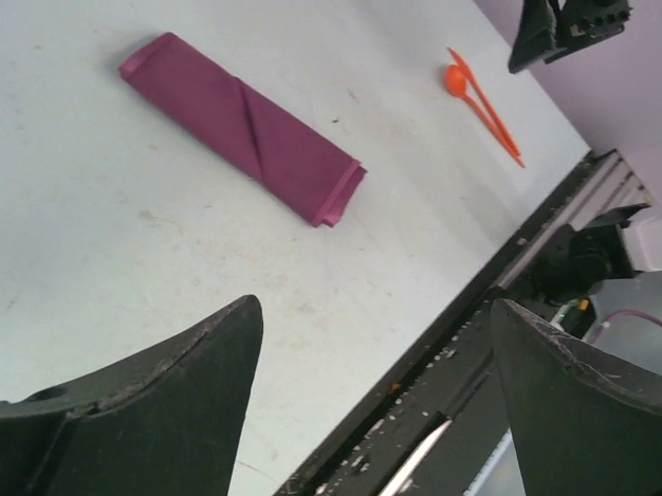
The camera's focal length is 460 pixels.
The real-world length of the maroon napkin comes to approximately 25 cm.
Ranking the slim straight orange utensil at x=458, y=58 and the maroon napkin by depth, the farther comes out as the slim straight orange utensil.
